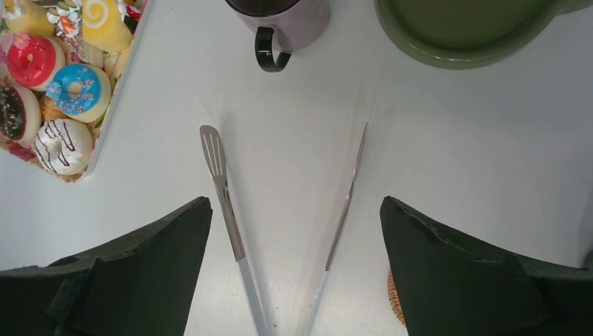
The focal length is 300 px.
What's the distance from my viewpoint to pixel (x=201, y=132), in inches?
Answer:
About 13.6 in from the camera.
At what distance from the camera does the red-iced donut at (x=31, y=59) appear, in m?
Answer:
About 0.366 m.
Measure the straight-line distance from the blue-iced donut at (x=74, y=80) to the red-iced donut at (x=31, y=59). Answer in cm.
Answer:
roughly 7.6 cm
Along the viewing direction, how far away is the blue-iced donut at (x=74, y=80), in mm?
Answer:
It's roughly 347 mm from the lens.
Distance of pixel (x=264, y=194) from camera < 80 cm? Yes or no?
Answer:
Yes.
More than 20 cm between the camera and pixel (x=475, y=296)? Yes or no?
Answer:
No.
